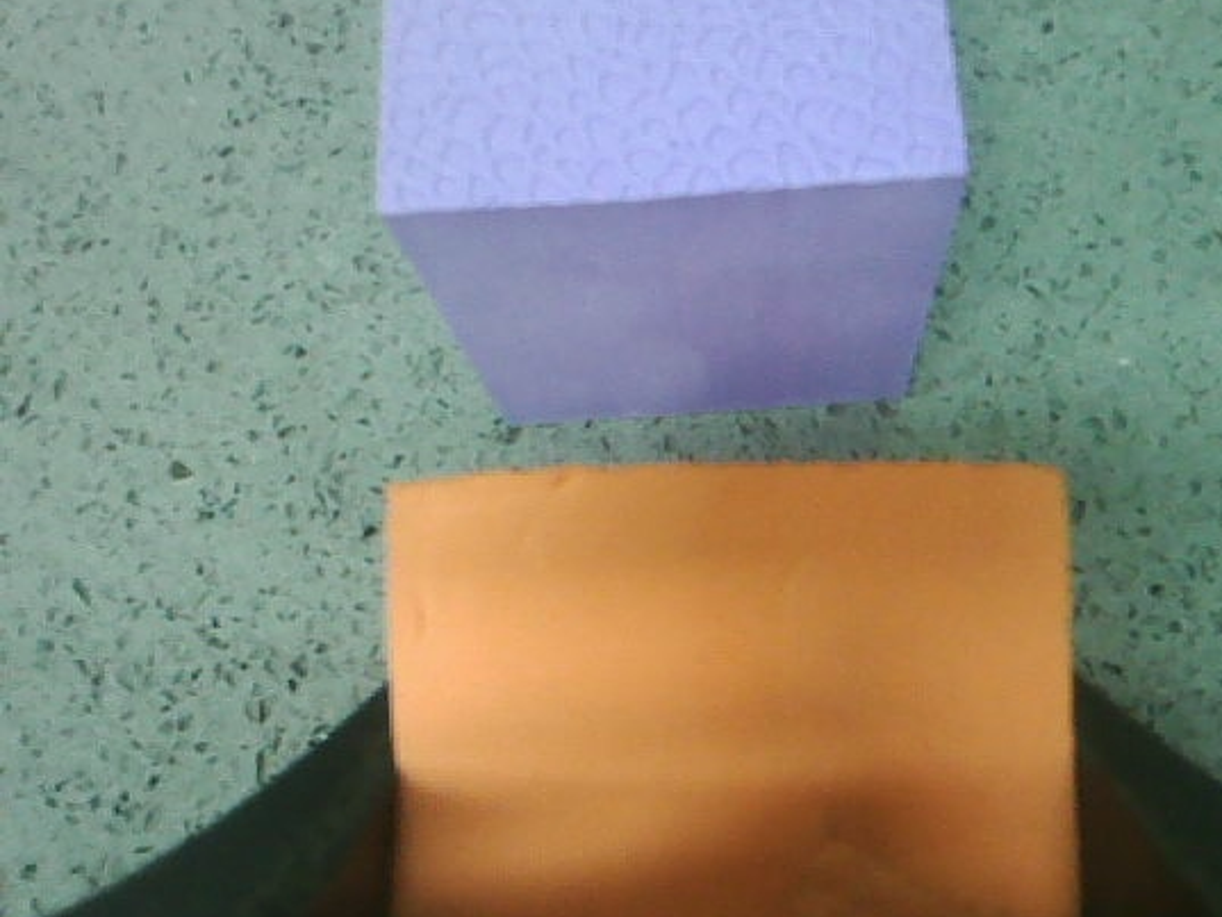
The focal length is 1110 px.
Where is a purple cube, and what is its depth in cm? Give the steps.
Pixel: (670, 189)
Opposite edges: (378, 197), (961, 197)
Size in pixels = 961 - 378 = 583 px
Real size ≈ 5.9 cm
Distance from the camera = focal length · real size / size in pixels = 1110 · 5.9 / 583 = 11.2 cm
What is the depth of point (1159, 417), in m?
0.16
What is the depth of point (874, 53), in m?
0.12
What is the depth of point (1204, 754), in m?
0.15
